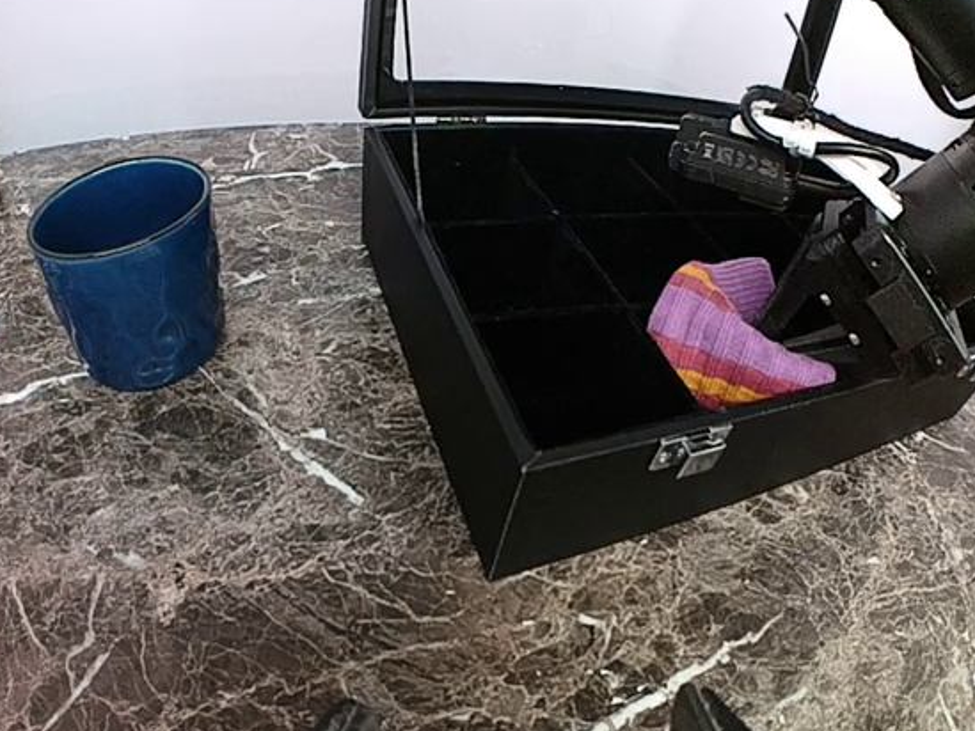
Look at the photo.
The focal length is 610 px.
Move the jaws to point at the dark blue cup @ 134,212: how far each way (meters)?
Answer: Left by 0.20 m; up by 0.07 m
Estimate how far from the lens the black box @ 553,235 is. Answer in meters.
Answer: 0.31 m
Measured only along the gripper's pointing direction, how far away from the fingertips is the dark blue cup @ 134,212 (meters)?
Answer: 0.21 m
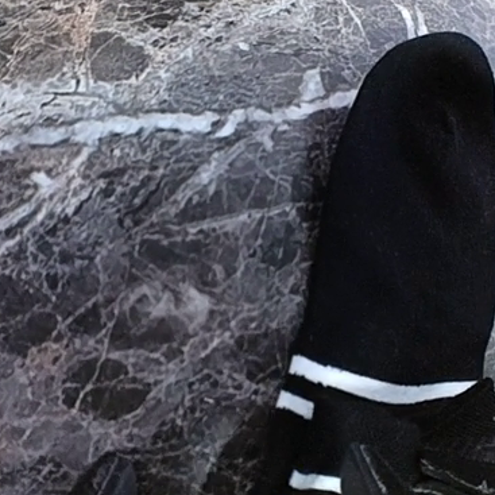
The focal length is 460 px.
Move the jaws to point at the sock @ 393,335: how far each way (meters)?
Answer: Right by 0.04 m; up by 0.01 m
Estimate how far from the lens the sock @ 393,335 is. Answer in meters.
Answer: 0.12 m
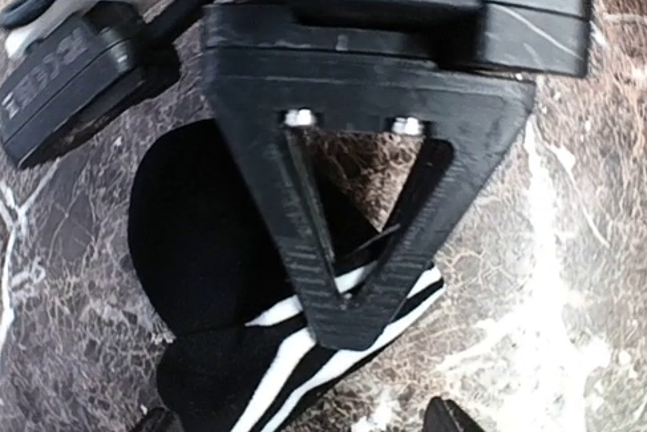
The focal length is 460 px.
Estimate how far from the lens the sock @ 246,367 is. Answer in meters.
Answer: 0.12 m
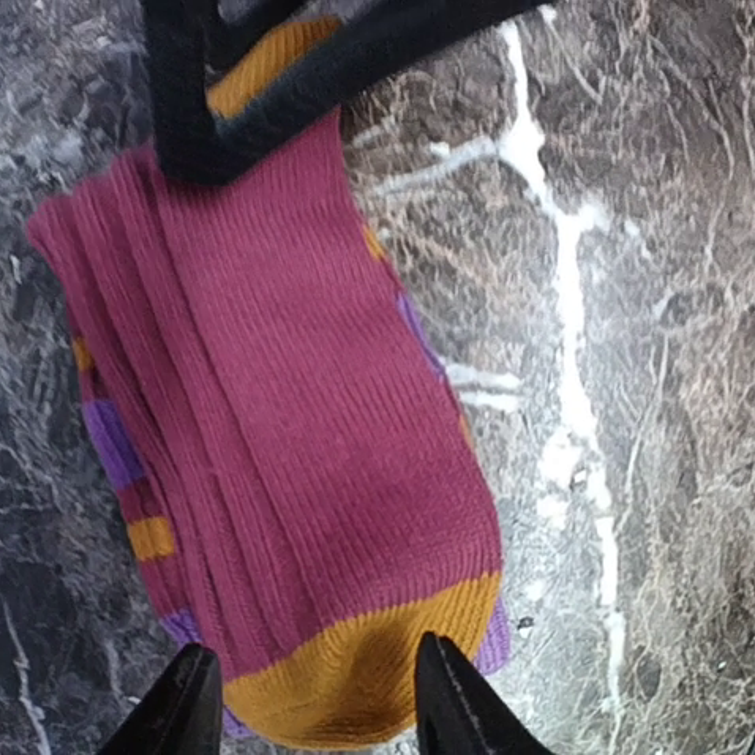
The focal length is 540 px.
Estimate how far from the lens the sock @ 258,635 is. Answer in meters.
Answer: 0.11 m
